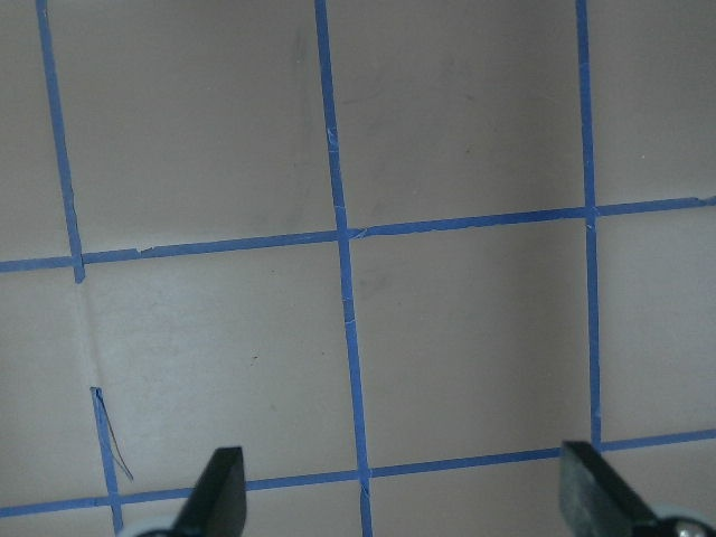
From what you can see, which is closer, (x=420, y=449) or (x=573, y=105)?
(x=573, y=105)

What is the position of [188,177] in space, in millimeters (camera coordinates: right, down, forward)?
(-157, -84, 476)

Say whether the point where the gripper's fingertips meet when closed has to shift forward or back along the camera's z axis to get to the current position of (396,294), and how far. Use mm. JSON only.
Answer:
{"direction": "forward", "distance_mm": 339}

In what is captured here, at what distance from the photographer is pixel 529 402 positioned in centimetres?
51.9

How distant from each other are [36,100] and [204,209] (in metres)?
0.175

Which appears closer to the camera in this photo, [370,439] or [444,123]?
[444,123]

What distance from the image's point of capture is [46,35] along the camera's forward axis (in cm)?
45.5

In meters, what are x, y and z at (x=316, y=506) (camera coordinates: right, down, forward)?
(-0.045, 0.239, 0.523)

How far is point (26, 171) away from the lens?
46.9 centimetres

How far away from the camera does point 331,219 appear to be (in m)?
0.487

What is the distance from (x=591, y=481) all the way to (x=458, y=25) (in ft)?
1.448

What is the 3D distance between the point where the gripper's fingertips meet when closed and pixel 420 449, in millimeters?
383

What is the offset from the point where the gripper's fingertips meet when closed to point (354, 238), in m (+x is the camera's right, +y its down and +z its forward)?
(-0.018, -0.086, 0.331)

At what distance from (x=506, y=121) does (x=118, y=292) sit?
1.297ft

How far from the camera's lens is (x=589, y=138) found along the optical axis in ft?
1.606

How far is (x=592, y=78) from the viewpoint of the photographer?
48.3cm

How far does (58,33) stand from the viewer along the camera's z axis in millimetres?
456

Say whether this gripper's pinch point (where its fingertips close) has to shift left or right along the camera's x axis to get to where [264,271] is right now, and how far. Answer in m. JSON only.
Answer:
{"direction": "left", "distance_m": 0.102}

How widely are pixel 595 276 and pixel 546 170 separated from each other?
0.115 metres

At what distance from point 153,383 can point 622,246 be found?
1.543ft

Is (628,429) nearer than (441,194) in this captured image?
No

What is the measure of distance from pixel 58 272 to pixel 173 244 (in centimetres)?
11.0

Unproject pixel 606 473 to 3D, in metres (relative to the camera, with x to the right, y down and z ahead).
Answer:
(0.059, 0.049, 0.124)

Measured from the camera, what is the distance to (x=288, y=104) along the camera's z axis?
473 mm

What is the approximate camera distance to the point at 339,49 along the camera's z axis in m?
0.469
